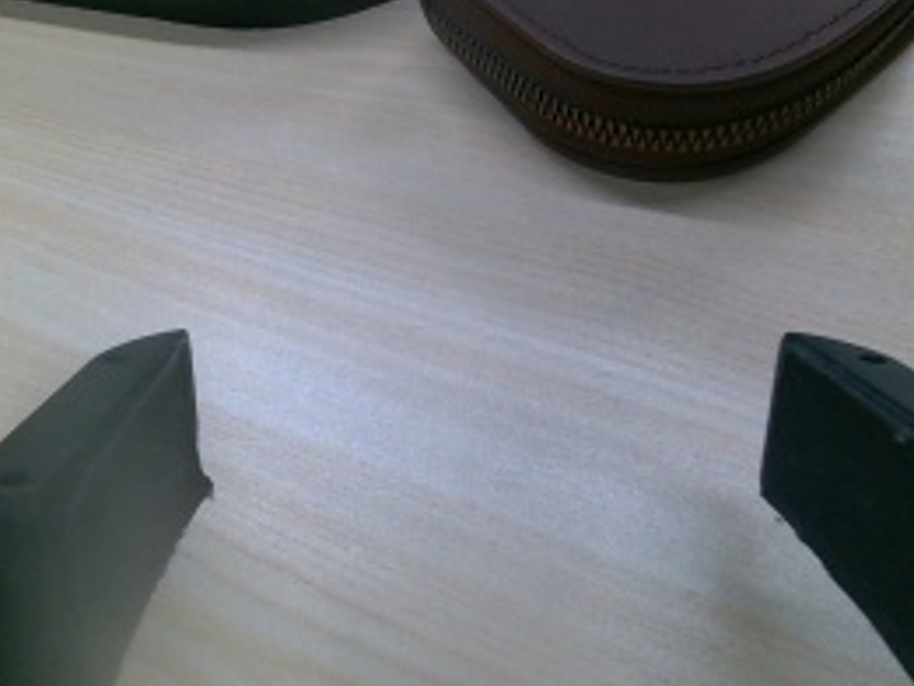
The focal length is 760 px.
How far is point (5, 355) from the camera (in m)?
0.17
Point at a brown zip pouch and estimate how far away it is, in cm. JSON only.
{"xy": [667, 29], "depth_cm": 13.8}
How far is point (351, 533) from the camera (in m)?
0.14
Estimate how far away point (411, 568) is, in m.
0.13
